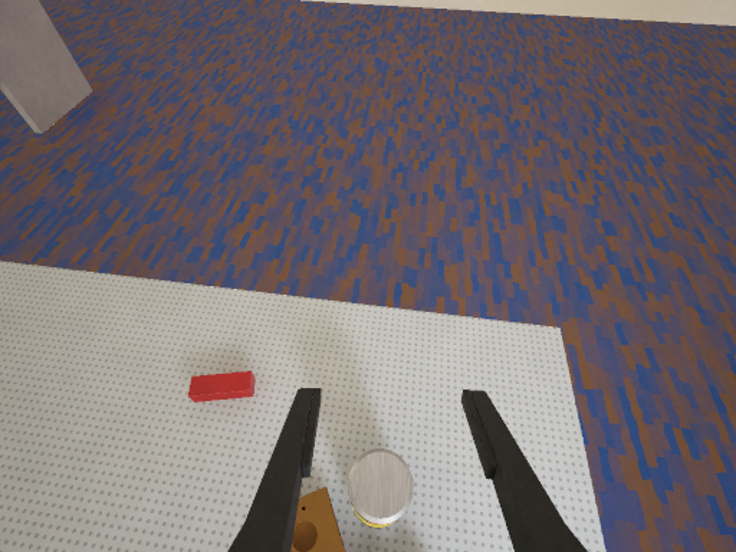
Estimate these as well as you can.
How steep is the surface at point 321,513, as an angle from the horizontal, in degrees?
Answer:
0
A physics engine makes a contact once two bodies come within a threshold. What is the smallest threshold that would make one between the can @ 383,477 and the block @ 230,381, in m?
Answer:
0.19
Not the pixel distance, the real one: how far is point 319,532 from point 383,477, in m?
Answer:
0.13
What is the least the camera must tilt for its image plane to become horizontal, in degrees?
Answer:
37
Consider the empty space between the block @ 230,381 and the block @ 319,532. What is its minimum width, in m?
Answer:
0.15
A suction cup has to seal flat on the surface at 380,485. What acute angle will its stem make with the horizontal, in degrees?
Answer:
90
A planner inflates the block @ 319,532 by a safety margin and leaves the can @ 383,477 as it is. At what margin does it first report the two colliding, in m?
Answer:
0.02
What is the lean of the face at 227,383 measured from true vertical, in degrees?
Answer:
90
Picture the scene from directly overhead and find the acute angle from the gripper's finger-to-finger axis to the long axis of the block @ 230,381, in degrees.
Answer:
6
